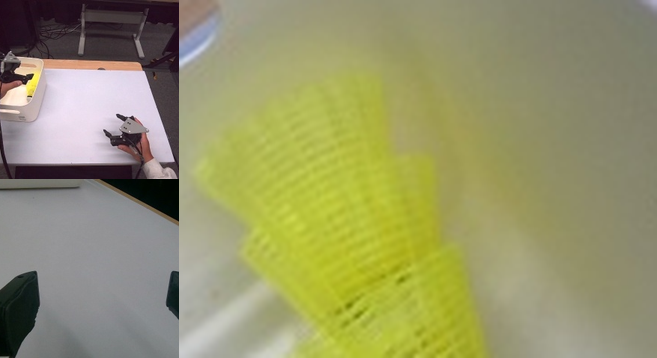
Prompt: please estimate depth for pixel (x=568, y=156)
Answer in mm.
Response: 205 millimetres

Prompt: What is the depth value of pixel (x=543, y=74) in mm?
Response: 184 millimetres

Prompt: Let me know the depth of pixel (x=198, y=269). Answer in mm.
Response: 262 millimetres

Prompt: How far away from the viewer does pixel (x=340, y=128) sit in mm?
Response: 231 millimetres

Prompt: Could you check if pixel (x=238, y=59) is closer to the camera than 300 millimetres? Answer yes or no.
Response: yes

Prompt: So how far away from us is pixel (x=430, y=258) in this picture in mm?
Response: 229 millimetres

